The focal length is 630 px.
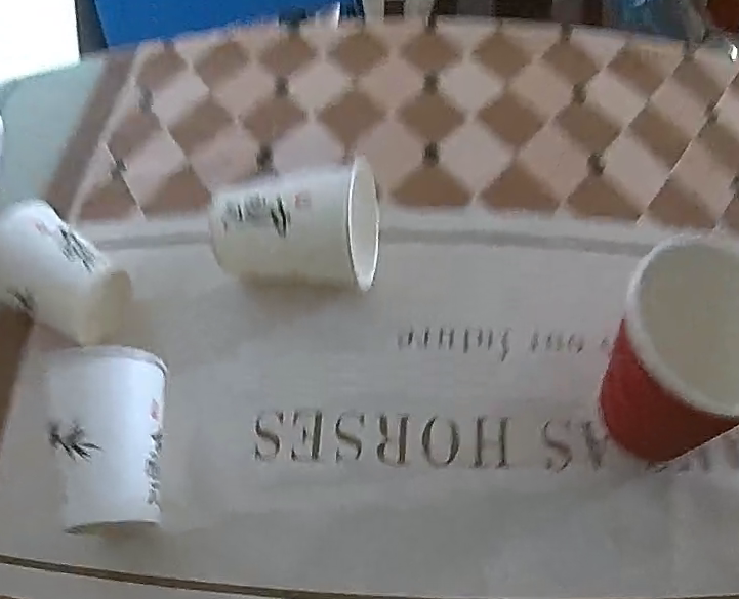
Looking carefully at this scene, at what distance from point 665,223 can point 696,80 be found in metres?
0.198

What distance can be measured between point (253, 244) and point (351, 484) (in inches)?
5.87

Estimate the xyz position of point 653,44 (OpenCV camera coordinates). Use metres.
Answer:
(0.268, -0.258, 0.531)

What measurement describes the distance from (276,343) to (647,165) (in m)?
0.308

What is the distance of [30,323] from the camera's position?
1.316 ft

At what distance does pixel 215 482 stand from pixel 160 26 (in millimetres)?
931

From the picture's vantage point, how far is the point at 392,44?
1.751ft

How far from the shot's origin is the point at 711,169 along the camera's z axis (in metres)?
0.445

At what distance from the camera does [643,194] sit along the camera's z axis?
431 mm

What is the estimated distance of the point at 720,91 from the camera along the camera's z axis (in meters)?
0.497

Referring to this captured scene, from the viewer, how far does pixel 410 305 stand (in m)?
0.390

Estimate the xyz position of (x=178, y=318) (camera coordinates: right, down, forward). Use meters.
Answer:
(-0.123, 0.010, 0.397)

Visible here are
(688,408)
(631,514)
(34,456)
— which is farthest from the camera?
(34,456)

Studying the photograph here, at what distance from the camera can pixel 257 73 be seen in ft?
1.726

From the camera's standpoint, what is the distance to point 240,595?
0.991ft

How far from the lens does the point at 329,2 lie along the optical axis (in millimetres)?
1067

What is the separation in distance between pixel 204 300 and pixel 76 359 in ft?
0.367

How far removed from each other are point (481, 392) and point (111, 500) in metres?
0.212

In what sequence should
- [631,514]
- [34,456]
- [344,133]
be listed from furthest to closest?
[344,133] → [34,456] → [631,514]

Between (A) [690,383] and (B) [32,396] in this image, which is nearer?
(A) [690,383]

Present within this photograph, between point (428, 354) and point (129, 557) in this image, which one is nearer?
point (129, 557)

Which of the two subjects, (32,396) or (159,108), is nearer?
(32,396)

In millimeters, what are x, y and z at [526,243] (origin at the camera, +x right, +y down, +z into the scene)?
(103, -40, 410)
